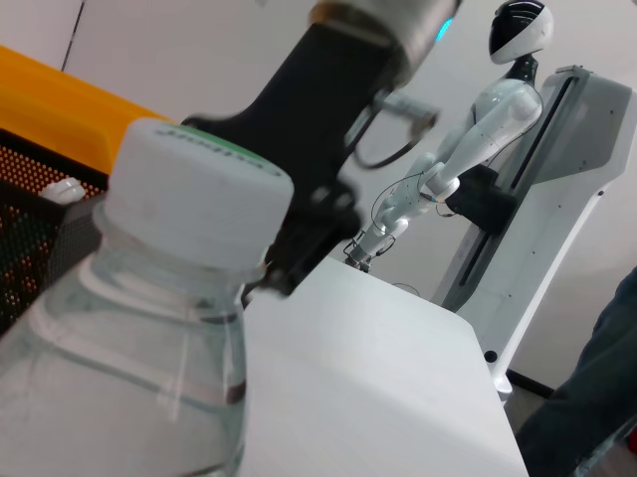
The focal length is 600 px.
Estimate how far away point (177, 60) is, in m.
0.772
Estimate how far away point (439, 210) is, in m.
2.089
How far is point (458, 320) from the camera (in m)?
0.717
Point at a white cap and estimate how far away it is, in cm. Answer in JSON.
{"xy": [197, 198], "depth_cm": 9.8}
